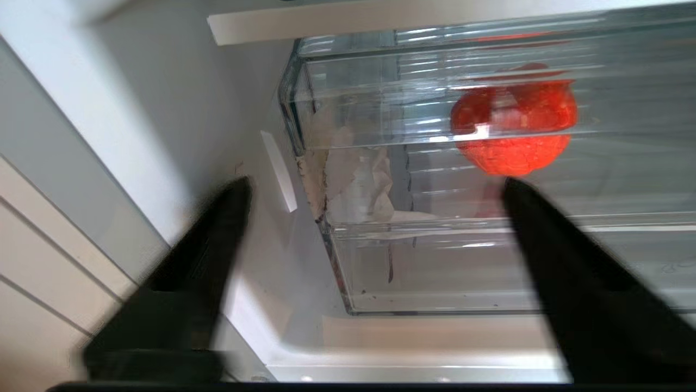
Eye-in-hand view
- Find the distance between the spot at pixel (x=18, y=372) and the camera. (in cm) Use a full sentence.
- The spot at pixel (x=18, y=372) is at a depth of 26.6 centimeters.
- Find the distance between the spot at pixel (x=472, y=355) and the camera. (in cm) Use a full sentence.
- The spot at pixel (x=472, y=355) is at a depth of 17.7 centimeters.
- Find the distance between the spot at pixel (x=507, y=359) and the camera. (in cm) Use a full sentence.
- The spot at pixel (x=507, y=359) is at a depth of 17.6 centimeters.
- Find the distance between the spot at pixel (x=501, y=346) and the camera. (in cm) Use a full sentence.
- The spot at pixel (x=501, y=346) is at a depth of 18.0 centimeters.
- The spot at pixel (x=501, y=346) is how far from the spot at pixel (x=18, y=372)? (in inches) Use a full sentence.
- The real-world distance between the spot at pixel (x=18, y=372) and the spot at pixel (x=501, y=346) is approximately 13.4 inches.
